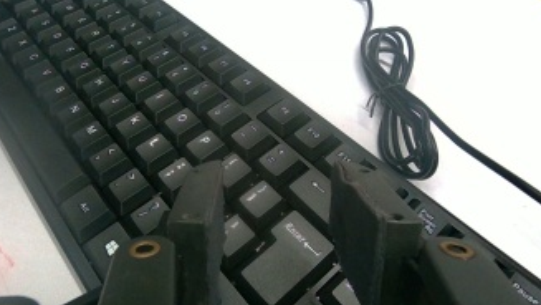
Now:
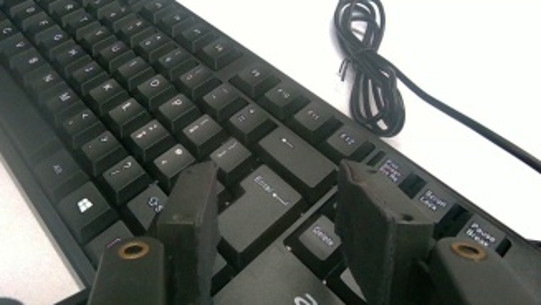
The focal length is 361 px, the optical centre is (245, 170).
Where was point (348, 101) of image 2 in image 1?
[376, 139]
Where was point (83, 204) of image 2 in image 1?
[111, 247]
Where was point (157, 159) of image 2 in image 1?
hidden
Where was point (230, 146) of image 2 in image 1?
[260, 189]
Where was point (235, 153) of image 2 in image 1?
[265, 197]
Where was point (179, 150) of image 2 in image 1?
hidden
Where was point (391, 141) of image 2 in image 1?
[422, 185]
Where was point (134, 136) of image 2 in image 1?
[162, 175]
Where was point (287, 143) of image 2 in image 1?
[318, 187]
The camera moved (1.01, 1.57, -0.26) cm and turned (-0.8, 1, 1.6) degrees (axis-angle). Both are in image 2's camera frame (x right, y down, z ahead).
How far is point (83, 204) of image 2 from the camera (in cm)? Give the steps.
Same point in image 1: (111, 247)
Lens distortion: small
Without the rotation = (111, 247) rotated by (0.8, -1, -1.6) degrees = (106, 246)
Disparity in y = 246 - 204 = 42 px
Pixels from centre = 246 - 170 = 76 px
Depth = (focal length · move down - pixels from centre · move ahead) / disparity = (361 · 1.57 - 76 · (-0.26)) / 42 = (566.77 - (-19.76)) / 42 = 586.53 / 42 = 14.0 cm
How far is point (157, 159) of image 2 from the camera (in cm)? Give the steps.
Same point in image 1: hidden, so can't triangulate
Estimated depth ≈ 15.0 cm
